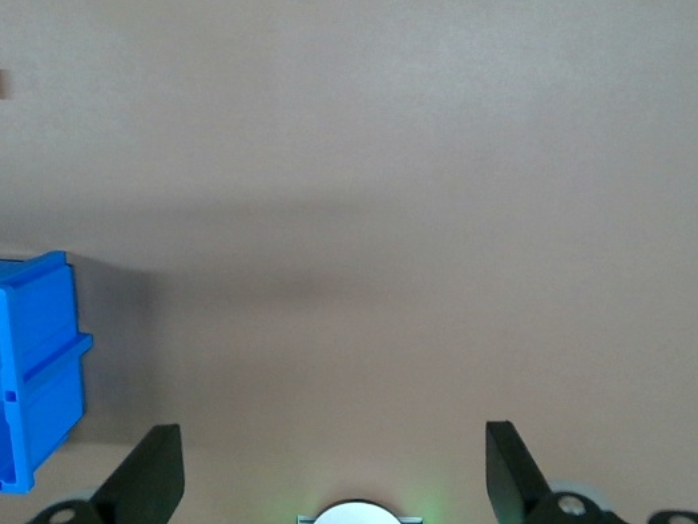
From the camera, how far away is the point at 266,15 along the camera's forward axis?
1.941 ft

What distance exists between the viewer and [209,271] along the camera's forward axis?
0.68 metres

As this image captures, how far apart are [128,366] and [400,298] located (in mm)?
391

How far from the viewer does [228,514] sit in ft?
2.57

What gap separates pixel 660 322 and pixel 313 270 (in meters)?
0.46

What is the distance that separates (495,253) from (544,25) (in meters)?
0.27

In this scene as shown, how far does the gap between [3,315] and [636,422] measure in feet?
2.59

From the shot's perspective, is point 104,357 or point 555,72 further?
point 104,357

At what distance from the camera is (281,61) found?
605mm

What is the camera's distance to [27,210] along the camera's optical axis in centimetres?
68.1

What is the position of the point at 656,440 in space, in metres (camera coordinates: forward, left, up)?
(0.698, -0.424, -0.247)

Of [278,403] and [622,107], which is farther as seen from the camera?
[278,403]

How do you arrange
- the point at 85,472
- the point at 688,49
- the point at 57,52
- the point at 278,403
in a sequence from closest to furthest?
the point at 688,49
the point at 57,52
the point at 278,403
the point at 85,472

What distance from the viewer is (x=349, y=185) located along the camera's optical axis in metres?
0.64

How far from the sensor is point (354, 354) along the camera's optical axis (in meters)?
0.70

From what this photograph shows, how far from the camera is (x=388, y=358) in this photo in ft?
2.28

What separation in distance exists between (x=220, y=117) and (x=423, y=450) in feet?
1.72

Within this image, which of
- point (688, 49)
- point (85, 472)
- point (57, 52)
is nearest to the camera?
point (688, 49)

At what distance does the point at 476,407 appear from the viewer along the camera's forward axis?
70.5cm

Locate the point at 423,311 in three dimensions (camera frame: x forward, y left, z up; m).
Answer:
(0.674, -0.098, -0.065)

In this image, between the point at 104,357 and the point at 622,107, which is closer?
the point at 622,107

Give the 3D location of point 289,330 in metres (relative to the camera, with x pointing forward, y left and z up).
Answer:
(0.696, 0.079, -0.091)

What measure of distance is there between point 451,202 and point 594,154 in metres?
0.18
